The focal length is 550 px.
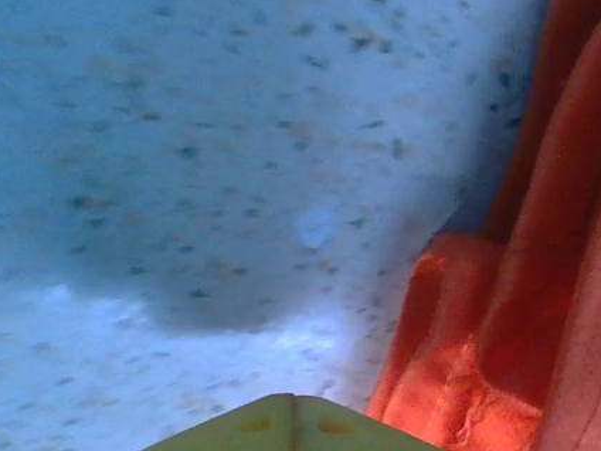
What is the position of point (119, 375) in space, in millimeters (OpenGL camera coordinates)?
(-35, -29, -105)

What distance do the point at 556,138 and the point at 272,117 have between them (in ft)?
0.150

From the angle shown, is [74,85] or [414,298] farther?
[414,298]

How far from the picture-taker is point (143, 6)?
0.079m

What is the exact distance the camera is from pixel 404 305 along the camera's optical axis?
10.8 centimetres

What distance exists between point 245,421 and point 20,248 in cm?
4.7

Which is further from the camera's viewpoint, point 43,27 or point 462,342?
point 462,342

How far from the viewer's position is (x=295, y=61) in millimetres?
86

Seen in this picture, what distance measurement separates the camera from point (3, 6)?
7.6 cm

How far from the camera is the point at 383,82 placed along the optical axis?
9.0 centimetres

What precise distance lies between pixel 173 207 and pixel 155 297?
18 mm

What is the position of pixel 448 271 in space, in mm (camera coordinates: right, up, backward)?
(27, -8, -100)

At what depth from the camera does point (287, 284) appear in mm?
102

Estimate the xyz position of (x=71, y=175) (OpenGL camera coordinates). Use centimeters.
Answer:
(-3.7, 0.8, -8.7)

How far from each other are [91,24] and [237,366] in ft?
0.218

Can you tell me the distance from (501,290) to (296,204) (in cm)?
3.8

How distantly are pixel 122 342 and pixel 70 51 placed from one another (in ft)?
0.171

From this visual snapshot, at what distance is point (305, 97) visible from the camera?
0.290 feet

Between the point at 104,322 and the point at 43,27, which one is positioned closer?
the point at 43,27

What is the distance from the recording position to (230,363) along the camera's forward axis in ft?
0.353

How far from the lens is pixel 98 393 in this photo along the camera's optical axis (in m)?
0.106
